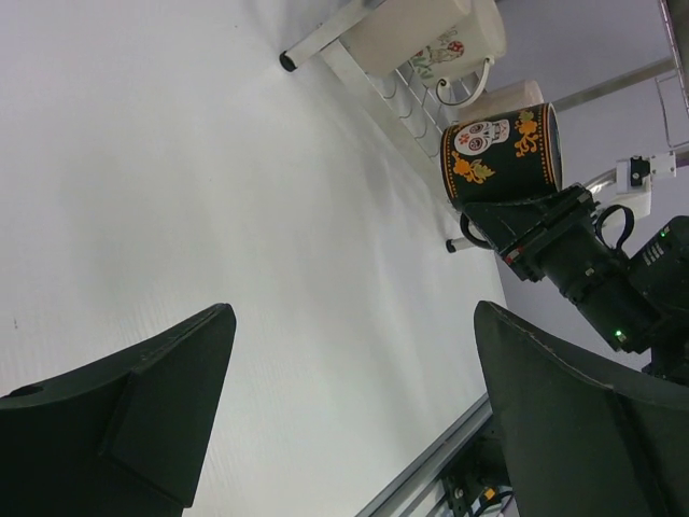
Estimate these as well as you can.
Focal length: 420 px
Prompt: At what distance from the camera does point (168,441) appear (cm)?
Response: About 9.9 centimetres

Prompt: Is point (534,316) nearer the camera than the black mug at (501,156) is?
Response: Nope

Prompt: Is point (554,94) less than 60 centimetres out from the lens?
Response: Nope

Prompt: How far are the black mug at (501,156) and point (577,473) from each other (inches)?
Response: About 15.4 inches

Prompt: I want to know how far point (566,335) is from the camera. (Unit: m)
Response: About 0.815 metres

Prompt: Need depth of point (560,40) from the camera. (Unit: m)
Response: About 0.758 metres

